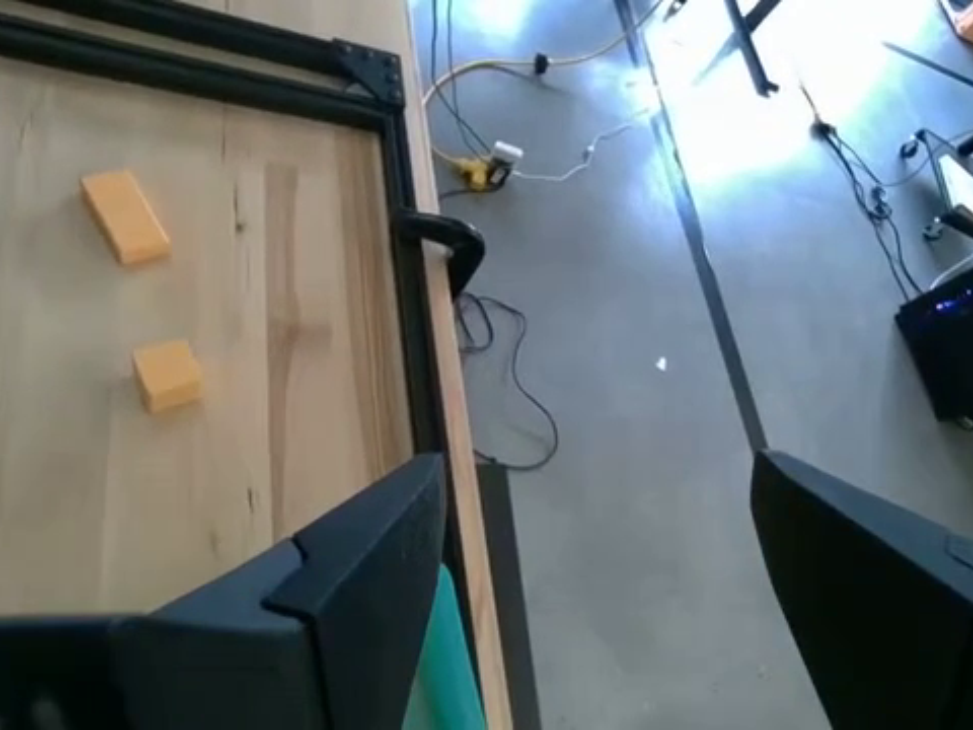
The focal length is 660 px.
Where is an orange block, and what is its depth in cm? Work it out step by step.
Pixel: (112, 193)
Opposite edges: (100, 172), (149, 259)
Size in the image = √((149 - 100)² + (259 - 172)²) = 100 px
Physical size ≈ 6.5 cm
Depth = focal length × physical size / size in the image = 660 × 6.5 / 100 = 42.9 cm
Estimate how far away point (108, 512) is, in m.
0.365
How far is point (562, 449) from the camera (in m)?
1.561
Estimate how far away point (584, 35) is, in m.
2.350
